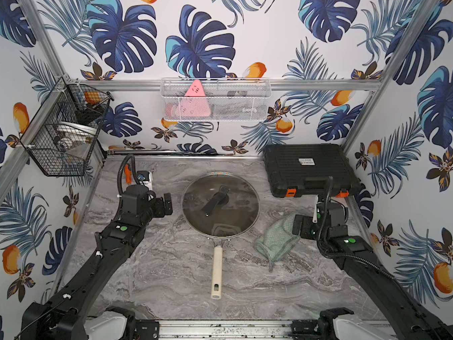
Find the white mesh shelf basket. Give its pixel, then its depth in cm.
(224, 99), 103.2 cm
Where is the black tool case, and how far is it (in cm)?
(314, 170), 111.4 cm
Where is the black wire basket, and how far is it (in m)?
(67, 124), 0.805 m
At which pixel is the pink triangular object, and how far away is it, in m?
(195, 99), 0.942 m
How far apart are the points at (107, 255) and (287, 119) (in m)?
0.92
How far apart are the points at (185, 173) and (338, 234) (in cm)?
73.8
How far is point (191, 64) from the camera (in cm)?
90.4
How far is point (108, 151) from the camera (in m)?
1.34
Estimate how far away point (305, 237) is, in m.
0.77
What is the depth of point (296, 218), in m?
0.79
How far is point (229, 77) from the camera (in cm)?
94.2
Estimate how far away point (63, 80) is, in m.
0.92
